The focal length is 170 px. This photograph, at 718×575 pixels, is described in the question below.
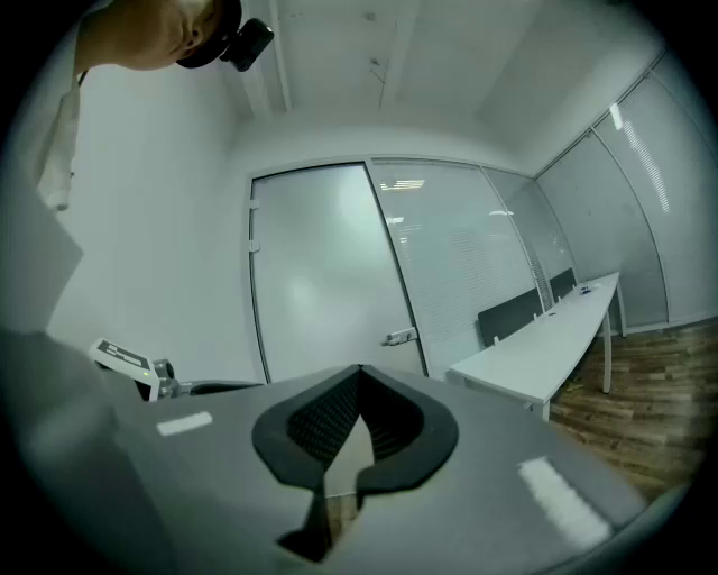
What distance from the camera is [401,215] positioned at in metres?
1.083

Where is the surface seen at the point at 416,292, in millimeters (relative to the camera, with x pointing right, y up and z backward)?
(332, -48, -976)

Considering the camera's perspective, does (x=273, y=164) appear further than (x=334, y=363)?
Yes

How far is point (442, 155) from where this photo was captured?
1.293 metres

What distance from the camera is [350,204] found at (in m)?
1.061

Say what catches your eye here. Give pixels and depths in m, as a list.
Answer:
- handle (398,337): 0.911 m

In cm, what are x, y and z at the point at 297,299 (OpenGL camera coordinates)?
(-34.6, -8.2, -89.7)

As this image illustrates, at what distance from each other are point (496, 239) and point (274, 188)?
1.758m

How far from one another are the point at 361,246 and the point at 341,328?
49.3 centimetres

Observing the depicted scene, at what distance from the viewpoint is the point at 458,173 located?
4.161 ft

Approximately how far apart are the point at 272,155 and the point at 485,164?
2.104 metres

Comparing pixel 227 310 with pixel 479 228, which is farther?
pixel 479 228

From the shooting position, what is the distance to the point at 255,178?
1.019 meters

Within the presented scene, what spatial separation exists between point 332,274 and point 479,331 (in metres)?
1.019

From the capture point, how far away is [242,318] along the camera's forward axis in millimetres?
814

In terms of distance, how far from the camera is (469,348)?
0.940 m

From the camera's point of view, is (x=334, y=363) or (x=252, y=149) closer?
(x=334, y=363)

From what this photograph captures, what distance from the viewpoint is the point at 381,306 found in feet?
3.106
